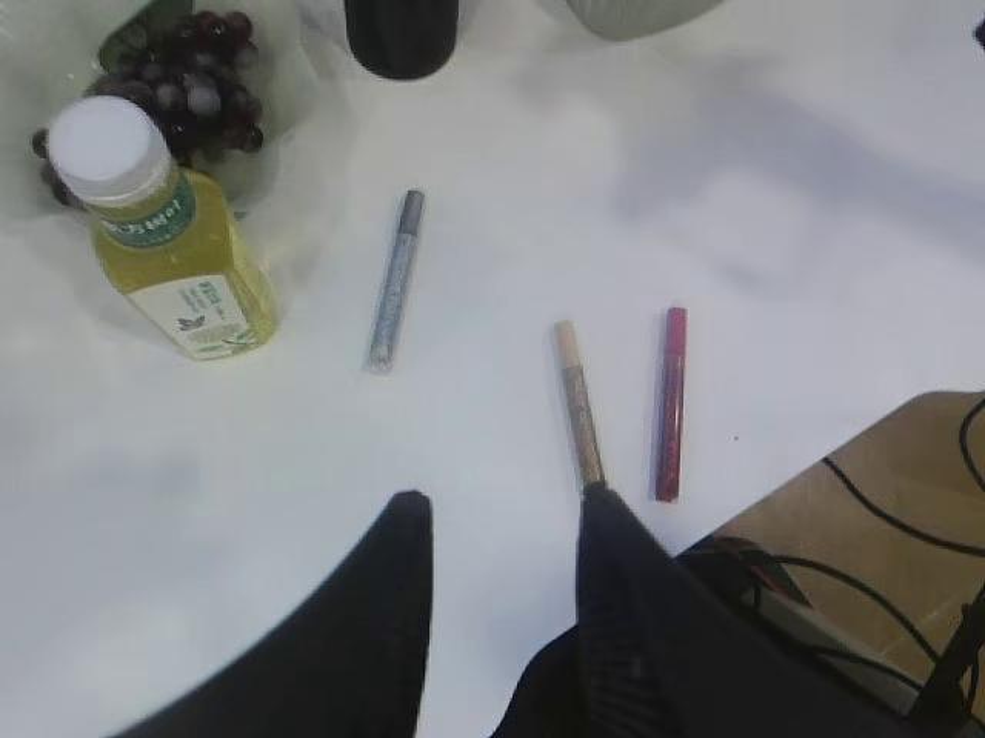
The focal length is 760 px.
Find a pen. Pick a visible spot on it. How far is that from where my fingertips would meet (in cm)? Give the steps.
Where the fingertips would meet: at (507, 542), depth ≈ 12.0 cm
Pen: at (674, 349), depth ≈ 49.5 cm
Ahead = object depth - fingertip depth = 49.5 - 12.0 = 37.5 cm
Right of the fingertips ≈ 11.6 cm
Down from the fingertips ≈ -2.8 cm
Total distance = sqrt(ahead^2 + right^2 + down^2) = sqrt(37.5^2 + 11.6^2 + (-2.8)^2) = 39.4 cm
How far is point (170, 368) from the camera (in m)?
0.466
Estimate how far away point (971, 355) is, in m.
0.527
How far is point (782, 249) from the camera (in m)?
0.536
